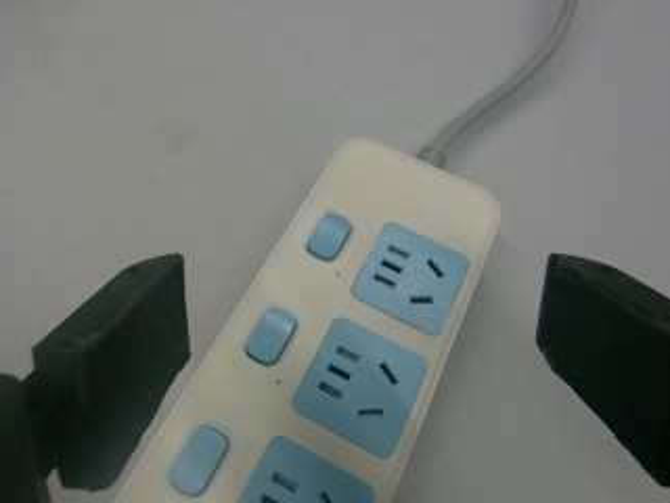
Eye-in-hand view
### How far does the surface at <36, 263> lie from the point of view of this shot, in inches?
7.2 in

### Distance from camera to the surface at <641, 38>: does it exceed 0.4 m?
no

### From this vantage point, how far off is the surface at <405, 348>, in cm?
15.0 cm

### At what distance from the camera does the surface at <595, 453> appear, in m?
0.168 m

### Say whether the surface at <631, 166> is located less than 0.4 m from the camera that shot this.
yes

